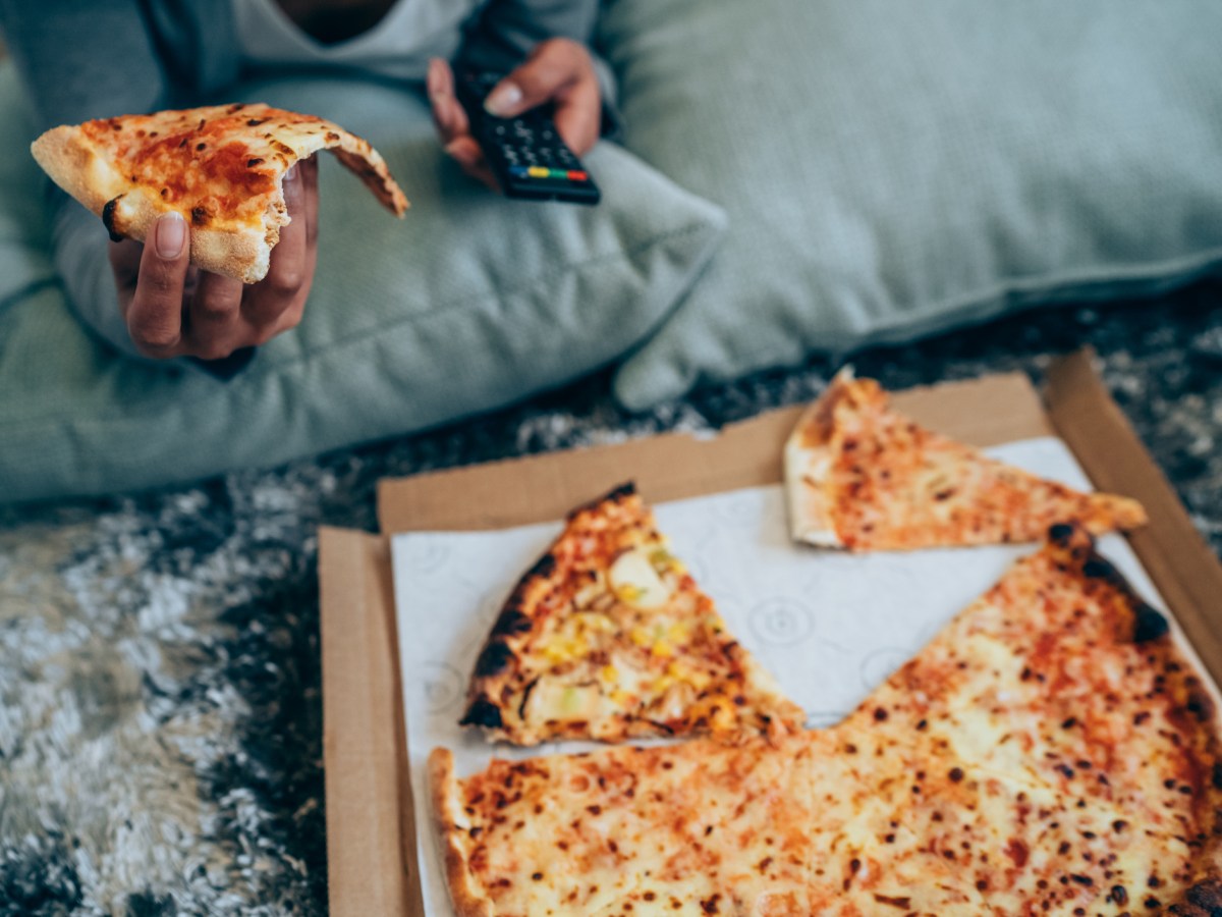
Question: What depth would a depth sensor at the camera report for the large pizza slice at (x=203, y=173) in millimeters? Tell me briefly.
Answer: Close to 643 millimetres.

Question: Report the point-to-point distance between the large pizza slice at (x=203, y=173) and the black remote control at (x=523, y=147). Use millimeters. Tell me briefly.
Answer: Approximately 231 millimetres.

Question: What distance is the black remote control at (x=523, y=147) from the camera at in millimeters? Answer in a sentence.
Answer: Its depth is about 825 millimetres.

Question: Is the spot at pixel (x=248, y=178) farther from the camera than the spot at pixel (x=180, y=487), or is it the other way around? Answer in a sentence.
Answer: I'd go with the spot at pixel (x=180, y=487).

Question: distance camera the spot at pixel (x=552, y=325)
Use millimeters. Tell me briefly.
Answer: Estimated at 895 millimetres.

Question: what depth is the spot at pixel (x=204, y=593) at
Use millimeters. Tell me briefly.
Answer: Approximately 841 millimetres.

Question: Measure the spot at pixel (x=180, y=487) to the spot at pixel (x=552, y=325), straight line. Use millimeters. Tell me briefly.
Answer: Just about 260 millimetres.

